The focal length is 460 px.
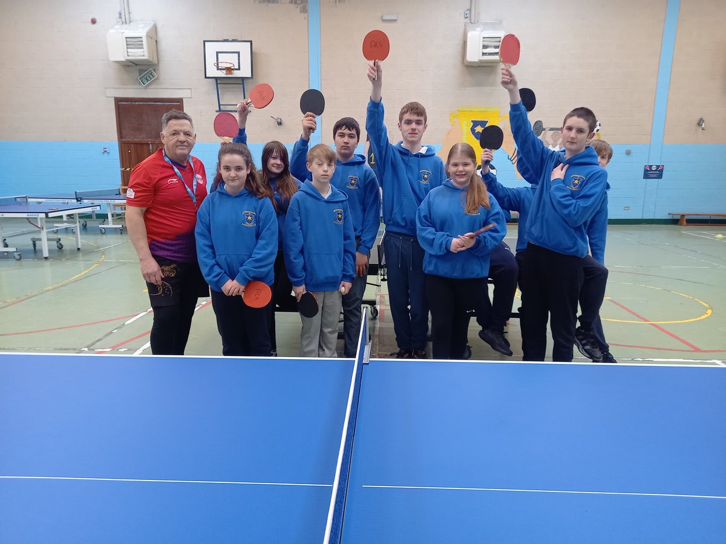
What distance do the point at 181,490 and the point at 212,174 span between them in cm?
1039

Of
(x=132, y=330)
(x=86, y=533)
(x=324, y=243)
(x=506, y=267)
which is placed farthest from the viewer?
(x=132, y=330)

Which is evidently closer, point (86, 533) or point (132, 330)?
point (86, 533)

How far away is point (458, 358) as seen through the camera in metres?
3.01

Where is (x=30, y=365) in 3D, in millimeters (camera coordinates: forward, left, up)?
(1669, 1201, -340)

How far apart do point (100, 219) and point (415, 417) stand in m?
12.1

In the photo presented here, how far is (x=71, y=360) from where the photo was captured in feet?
5.62

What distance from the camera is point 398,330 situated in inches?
127

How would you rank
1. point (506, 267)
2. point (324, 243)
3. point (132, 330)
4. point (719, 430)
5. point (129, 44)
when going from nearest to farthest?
point (719, 430)
point (324, 243)
point (506, 267)
point (132, 330)
point (129, 44)

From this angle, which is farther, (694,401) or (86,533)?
(694,401)

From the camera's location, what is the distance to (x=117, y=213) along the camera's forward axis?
11797 mm

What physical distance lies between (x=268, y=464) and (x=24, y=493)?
1.75 ft

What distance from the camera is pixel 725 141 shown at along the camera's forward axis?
1041 cm

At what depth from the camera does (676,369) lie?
1661 millimetres

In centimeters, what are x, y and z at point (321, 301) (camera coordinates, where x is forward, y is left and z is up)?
(290, 26, -18)

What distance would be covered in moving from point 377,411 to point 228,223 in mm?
1545

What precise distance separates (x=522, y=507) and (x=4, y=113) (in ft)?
43.8

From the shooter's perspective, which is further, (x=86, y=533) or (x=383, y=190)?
(x=383, y=190)

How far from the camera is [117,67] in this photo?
1029 centimetres

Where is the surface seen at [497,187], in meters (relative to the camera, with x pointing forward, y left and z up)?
(3.34, -0.97, 0.61)

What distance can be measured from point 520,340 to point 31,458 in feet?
11.7

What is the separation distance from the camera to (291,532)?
0.91 metres

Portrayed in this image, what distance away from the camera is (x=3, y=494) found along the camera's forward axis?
3.37 ft
